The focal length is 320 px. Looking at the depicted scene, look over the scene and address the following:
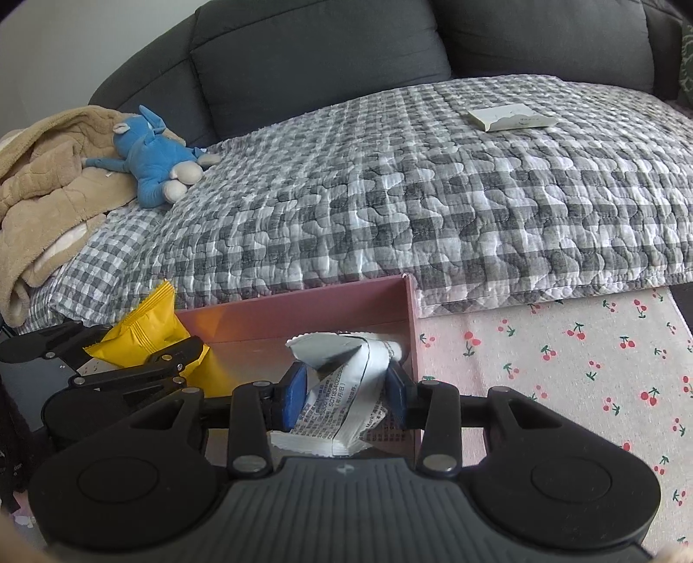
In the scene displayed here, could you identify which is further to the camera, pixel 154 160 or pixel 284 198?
pixel 154 160

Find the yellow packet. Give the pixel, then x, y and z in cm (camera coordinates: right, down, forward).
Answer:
[147, 334], at (-12.3, 2.5, 17.6)

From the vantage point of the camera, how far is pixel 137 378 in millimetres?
139

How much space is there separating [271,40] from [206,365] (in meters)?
0.663

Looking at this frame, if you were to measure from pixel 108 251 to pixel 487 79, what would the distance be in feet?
2.409

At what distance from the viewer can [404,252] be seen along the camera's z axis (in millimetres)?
226

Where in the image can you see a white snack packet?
(342, 390)

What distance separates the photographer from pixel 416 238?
0.224 meters

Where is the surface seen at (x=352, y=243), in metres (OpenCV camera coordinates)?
(0.007, -0.038, 0.242)

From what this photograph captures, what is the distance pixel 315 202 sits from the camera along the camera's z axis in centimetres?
27.2

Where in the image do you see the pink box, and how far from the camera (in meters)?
(303,310), 0.229 meters

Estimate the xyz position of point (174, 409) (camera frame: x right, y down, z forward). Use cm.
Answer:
(-4.8, 3.3, 7.9)

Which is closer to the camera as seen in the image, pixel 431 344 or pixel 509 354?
pixel 509 354

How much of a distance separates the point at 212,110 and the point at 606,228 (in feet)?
2.581

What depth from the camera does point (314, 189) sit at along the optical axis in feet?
0.932

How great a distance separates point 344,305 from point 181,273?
0.191 metres

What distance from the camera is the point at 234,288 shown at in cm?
27.4

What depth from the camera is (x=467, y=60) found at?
50.3cm

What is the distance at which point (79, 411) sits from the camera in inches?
4.32

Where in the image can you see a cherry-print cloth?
[563,360]

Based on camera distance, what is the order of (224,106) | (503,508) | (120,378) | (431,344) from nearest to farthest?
(503,508) < (120,378) < (431,344) < (224,106)
